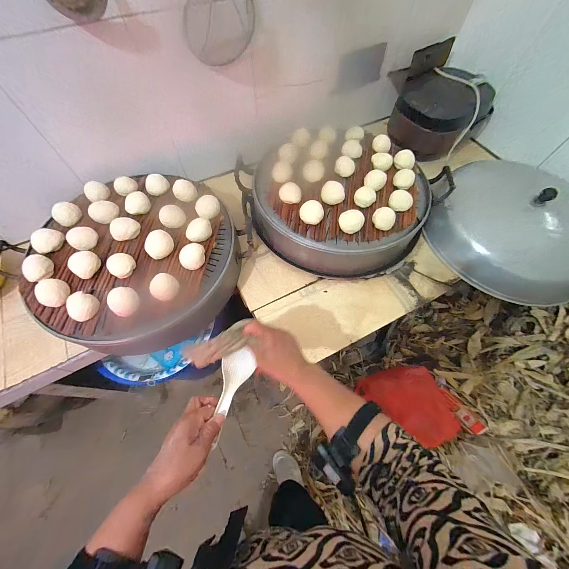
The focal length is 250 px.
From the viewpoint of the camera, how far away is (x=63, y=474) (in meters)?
1.046

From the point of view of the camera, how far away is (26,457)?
1.064 metres

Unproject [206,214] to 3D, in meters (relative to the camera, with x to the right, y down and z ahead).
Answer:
(-0.212, -0.191, 0.675)

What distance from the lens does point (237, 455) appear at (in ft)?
3.727

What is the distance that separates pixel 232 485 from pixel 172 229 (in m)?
1.117

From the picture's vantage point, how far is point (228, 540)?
370 millimetres

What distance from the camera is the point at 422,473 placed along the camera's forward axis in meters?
0.274

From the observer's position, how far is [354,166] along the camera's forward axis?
2.470ft

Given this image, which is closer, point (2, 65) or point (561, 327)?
point (2, 65)

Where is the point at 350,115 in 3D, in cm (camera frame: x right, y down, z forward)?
(27.8, -71.4, 105.0)

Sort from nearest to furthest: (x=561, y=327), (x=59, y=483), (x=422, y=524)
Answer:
(x=422, y=524) < (x=561, y=327) < (x=59, y=483)

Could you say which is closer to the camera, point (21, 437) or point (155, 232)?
point (155, 232)

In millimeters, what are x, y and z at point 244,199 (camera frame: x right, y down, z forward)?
(-134, -288, 837)

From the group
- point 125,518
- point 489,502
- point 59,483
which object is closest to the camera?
point 125,518

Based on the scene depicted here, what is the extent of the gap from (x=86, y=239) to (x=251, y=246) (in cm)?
40.9

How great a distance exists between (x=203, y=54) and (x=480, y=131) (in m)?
1.075

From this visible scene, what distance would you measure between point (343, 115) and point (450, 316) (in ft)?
3.178

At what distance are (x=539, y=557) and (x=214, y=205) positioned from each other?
1501 millimetres

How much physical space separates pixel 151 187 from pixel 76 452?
1.187 metres

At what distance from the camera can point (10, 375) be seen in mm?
625

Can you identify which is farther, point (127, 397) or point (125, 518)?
point (127, 397)

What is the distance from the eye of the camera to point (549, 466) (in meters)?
0.845

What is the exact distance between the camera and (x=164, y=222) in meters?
0.657
